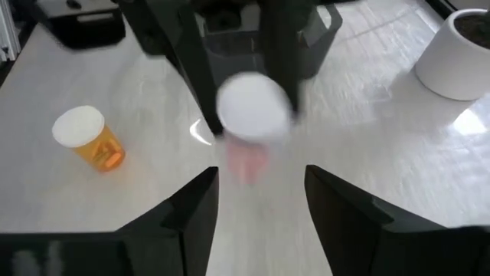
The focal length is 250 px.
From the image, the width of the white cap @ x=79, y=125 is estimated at 1.7 in.
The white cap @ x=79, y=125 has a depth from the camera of 9.3 in.
